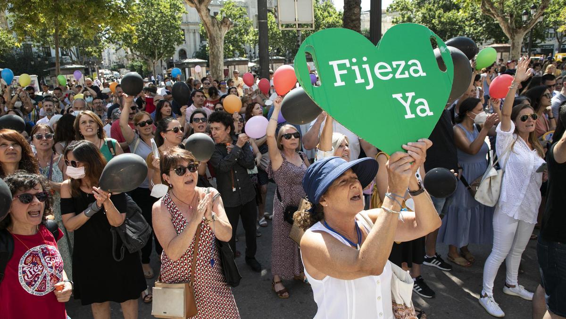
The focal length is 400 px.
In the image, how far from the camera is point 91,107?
864 centimetres

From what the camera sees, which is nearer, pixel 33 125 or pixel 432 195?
pixel 432 195

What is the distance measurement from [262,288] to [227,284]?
161 cm

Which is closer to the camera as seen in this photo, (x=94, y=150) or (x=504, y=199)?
(x=94, y=150)

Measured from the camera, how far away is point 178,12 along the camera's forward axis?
47.8 metres

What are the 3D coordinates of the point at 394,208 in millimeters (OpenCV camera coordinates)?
(448, 196, 1610)

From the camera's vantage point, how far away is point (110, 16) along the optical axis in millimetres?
13547

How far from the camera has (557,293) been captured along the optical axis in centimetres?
264

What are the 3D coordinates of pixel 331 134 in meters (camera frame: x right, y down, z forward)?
(0.40, -0.20, 3.26)

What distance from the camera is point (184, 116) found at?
5832 millimetres

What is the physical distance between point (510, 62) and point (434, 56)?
667 inches

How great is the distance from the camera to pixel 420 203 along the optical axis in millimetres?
1833

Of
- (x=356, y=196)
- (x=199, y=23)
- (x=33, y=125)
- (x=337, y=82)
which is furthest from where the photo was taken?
(x=199, y=23)

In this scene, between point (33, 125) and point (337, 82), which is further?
point (33, 125)

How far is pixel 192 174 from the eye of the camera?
2.71m

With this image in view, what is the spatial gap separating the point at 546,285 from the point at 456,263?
6.42 feet

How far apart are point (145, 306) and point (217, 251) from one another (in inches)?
70.4

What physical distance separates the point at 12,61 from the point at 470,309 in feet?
166

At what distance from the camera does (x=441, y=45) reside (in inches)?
69.6

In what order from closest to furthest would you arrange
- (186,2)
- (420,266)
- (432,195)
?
1. (432,195)
2. (420,266)
3. (186,2)

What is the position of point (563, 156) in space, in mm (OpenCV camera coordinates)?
(1820, -21, 2590)

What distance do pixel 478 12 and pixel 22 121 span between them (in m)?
42.3

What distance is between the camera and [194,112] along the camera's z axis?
5.02m
